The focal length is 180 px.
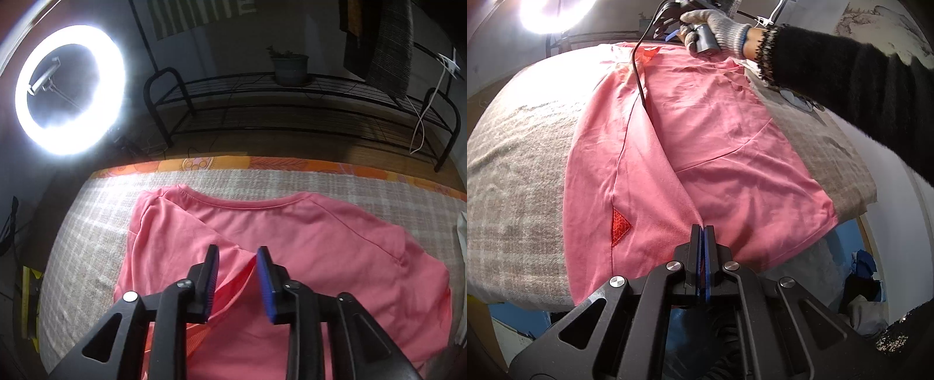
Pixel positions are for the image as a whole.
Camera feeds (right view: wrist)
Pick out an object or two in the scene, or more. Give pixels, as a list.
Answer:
- grey woven blanket (519,181)

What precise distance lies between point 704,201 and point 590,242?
10.8cm

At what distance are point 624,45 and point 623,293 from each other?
1.789 feet

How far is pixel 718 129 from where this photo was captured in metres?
0.228

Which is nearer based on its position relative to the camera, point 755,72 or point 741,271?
point 741,271

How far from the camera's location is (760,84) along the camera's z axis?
384mm

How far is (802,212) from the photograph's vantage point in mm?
197

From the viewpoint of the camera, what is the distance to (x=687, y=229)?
0.134 meters

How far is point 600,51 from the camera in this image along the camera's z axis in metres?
0.315

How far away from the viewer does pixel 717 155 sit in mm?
201

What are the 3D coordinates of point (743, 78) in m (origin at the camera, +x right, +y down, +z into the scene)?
(0.094, -0.241, 0.348)

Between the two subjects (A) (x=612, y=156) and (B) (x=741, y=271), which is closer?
(B) (x=741, y=271)

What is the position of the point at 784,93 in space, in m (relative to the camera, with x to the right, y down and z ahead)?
(0.223, -0.245, 0.405)

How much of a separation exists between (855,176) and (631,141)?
472 millimetres

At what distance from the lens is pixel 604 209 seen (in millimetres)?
133

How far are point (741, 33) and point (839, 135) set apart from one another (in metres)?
0.445

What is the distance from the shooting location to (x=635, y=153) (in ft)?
0.552
